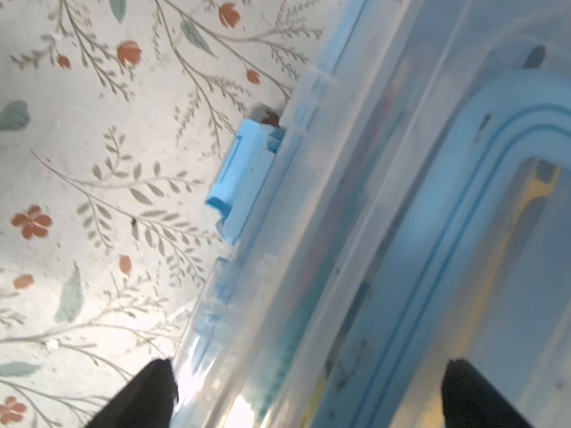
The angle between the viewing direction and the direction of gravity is 14°.
